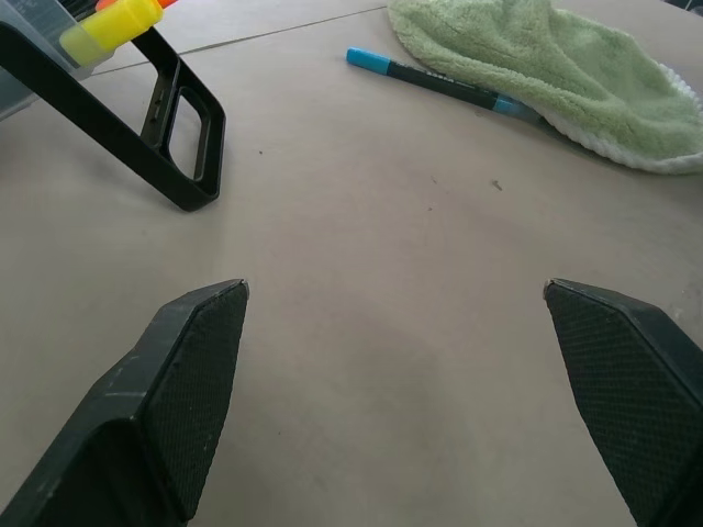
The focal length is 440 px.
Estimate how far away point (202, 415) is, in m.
0.072
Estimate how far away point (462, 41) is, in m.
0.309
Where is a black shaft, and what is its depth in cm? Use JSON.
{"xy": [477, 96], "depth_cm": 29.2}
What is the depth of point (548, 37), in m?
0.290
